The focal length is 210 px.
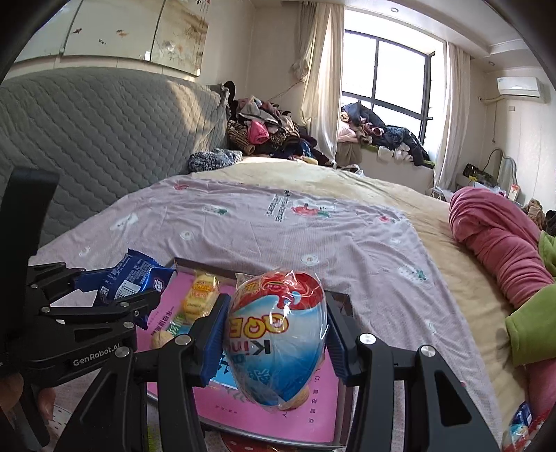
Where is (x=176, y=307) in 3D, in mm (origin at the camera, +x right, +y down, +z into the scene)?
(-152, 98, 290)

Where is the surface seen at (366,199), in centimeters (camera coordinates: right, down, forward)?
(40.3, -19.5, 87.7)

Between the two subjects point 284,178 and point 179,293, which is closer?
point 179,293

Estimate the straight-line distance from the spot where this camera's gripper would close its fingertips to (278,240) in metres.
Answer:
0.337

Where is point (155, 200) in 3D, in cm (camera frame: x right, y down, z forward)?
(-38.0, -13.5, 58.9)

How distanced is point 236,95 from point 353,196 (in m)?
1.920

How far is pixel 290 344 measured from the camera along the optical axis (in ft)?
0.249

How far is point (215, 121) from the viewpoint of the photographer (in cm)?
125.6

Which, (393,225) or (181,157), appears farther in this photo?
(181,157)

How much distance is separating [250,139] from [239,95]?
101.3 centimetres

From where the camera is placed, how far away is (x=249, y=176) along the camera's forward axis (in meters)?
0.984

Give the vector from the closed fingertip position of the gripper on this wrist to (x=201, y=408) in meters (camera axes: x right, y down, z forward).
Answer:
(-0.082, 0.143, 0.041)

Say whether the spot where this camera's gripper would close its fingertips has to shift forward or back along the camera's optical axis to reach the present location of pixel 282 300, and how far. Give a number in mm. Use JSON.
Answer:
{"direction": "back", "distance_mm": 42}

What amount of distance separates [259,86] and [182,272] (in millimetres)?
2543

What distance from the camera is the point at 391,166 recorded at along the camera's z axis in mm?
2259

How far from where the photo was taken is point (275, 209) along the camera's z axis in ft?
2.029

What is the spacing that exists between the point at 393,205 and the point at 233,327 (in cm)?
97.0

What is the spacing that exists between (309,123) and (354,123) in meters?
0.636

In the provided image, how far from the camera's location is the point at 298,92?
197.8 centimetres

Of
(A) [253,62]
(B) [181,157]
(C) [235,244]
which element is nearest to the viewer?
(C) [235,244]

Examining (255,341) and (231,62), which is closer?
(255,341)

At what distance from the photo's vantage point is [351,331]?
0.080 m

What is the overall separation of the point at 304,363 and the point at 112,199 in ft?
2.804

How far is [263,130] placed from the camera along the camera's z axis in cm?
147.5

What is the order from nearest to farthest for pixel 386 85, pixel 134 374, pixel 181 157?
pixel 134 374
pixel 181 157
pixel 386 85

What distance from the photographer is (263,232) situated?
48.3 centimetres

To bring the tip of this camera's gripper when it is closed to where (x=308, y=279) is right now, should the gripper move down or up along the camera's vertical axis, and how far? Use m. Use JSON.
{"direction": "up", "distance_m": 0.019}
